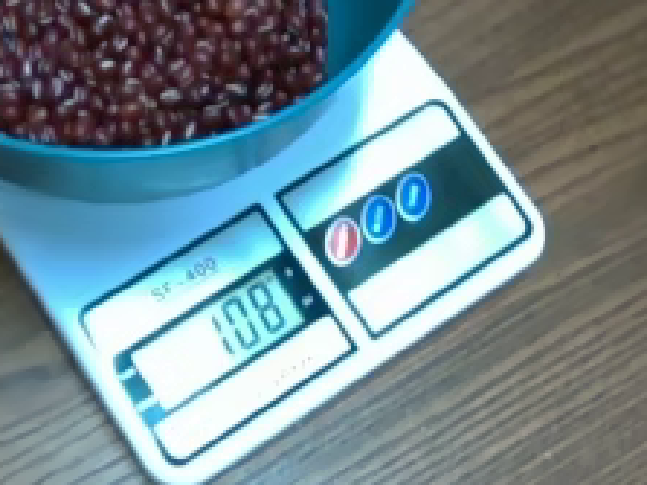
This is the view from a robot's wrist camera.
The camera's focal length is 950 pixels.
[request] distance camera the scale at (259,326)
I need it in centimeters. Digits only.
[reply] 29.0
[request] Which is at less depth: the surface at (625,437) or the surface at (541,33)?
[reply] surface at (625,437)
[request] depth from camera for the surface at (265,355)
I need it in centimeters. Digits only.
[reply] 28.8
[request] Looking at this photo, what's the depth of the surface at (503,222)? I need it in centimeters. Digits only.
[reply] 31.9
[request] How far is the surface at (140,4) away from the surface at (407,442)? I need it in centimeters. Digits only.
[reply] 15.9
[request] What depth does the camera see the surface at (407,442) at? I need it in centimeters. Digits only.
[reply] 30.1
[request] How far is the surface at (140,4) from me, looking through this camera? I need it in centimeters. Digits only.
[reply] 28.6
